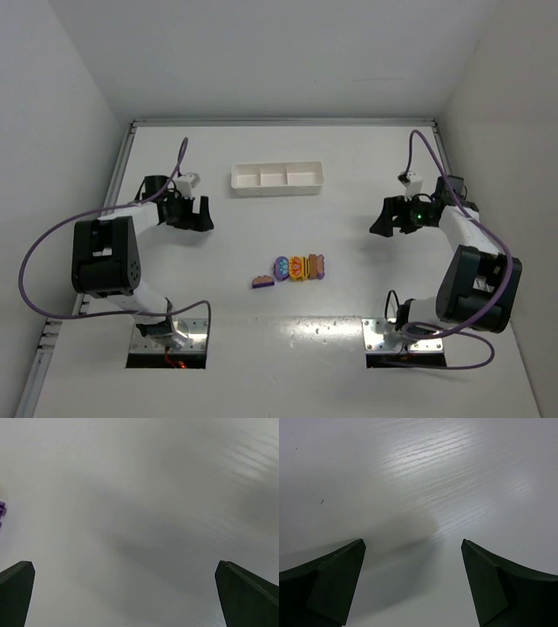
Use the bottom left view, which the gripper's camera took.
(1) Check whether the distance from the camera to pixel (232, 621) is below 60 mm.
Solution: No
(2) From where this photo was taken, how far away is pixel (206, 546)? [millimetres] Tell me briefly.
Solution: 213 mm, roughly.
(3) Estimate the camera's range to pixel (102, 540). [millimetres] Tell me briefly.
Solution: Looks like 246 mm.
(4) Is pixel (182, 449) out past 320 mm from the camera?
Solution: No
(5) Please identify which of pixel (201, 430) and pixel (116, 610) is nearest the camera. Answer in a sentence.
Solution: Pixel (201, 430) is nearer.
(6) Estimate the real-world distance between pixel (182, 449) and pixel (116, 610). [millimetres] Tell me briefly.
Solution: Looks like 134 mm.
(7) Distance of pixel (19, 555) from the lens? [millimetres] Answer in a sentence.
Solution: It's 284 mm away.
